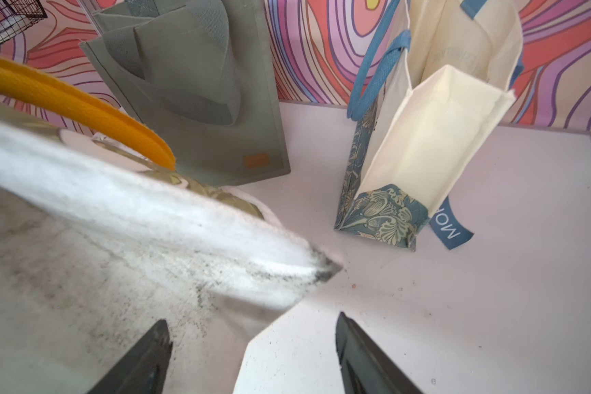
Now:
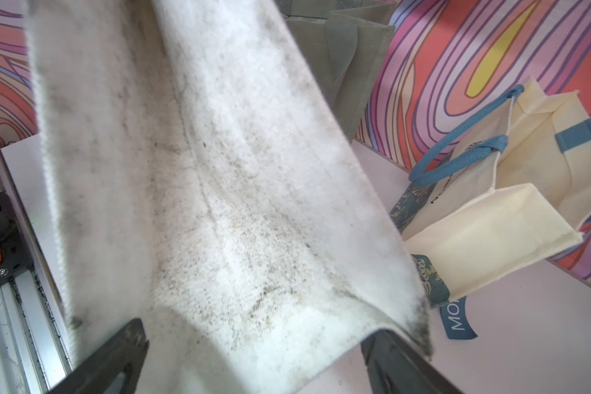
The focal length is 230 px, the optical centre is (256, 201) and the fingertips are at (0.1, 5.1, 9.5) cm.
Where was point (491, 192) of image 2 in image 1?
[409, 94]
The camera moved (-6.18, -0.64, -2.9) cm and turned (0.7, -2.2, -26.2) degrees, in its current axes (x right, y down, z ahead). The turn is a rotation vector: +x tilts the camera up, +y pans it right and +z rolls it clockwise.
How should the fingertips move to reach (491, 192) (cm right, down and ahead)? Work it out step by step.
In image 1: (409, 94)
Lens distortion: small, but non-square pixels can throw off triangulation
Depth by eye ~ 21.9 cm
Right of the camera = (x - centre x) * depth / focal length = (491 - 256) * 21.9 / 230 = 22.4 cm
Down from the camera = (y - centre y) * depth / focal length = (192 - 201) * 21.9 / 230 = -0.9 cm
Offset = (right, down, depth) - fingertips = (22.4, -0.9, 21.9) - (0.1, 5.1, 9.5) = (22.3, -6.0, 12.4) cm
Would closing now pinch that exact spot? no
